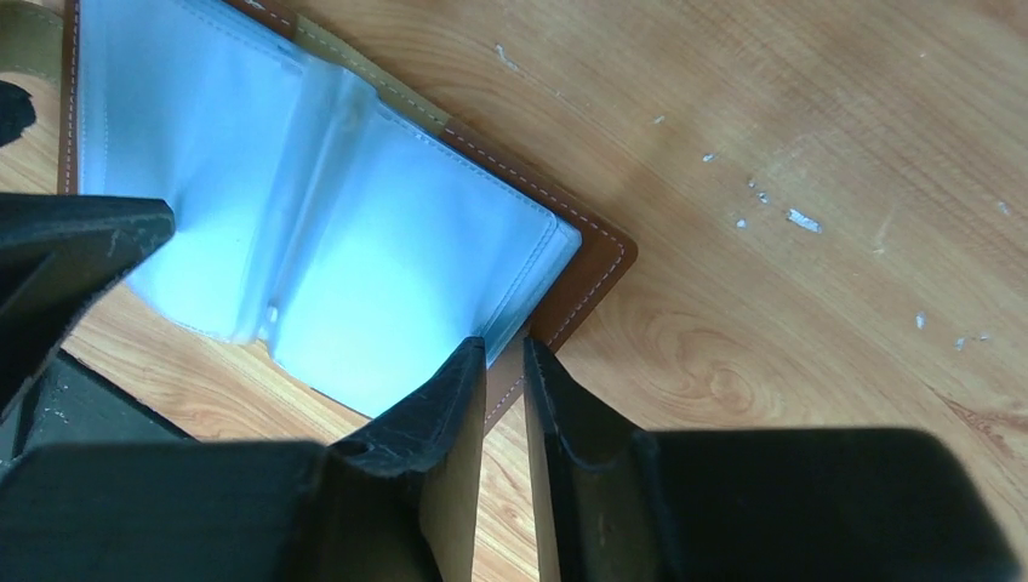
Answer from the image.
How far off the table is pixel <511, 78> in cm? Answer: It's 0.0 centimetres up.
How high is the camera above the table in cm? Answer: It's 12.8 centimetres up.
